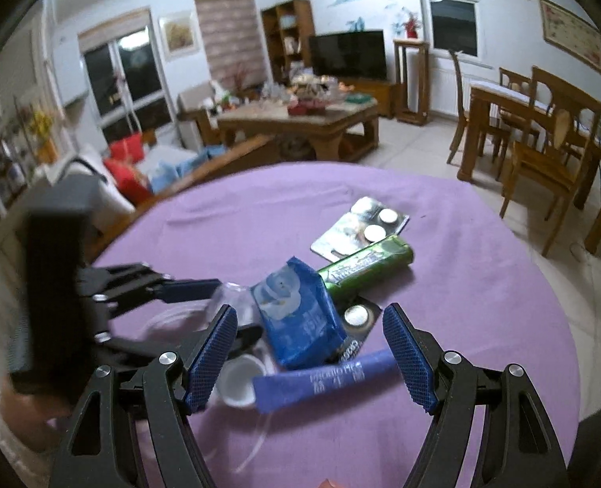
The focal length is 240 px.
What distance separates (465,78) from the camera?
2.049 metres

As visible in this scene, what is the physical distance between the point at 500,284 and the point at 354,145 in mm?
2003

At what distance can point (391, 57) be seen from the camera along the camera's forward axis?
2337mm

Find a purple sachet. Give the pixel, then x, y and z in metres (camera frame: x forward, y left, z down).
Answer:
(326, 379), at (0.140, -0.016, 0.087)

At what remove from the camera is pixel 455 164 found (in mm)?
1790

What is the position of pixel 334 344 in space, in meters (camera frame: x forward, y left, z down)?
(0.154, -0.023, 0.068)

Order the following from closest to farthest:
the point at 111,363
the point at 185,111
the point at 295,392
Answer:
the point at 111,363 → the point at 295,392 → the point at 185,111

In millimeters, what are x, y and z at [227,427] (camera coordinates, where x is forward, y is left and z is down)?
(130, 52, 128)

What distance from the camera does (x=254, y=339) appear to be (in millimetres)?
168

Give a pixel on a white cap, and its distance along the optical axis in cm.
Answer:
(240,384), 14.8 cm

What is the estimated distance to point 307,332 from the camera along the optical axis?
0.157m

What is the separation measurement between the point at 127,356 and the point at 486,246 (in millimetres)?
312

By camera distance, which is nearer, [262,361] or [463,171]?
[262,361]

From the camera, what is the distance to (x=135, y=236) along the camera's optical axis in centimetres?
31.7

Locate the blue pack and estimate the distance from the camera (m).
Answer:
(301, 316), 0.165 m

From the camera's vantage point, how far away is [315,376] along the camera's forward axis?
0.140 metres

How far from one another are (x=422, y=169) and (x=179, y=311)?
204.8 centimetres

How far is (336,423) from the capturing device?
0.126 meters

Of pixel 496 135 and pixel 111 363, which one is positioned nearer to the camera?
pixel 111 363

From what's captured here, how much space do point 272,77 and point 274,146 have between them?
376.8 cm
